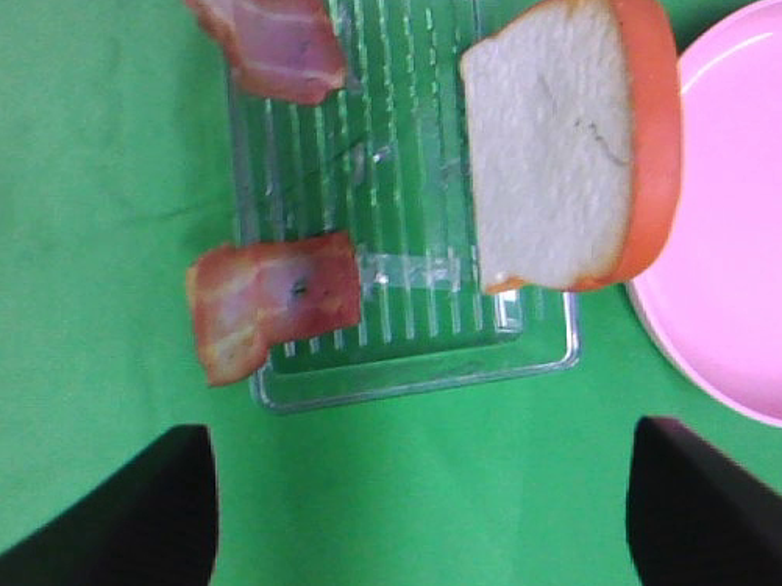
the bacon at (x=275, y=35) in-plane end effector correction (mm): 59 to the left, then 50 up
the bacon at (x=275, y=35) camera depth (mm): 332
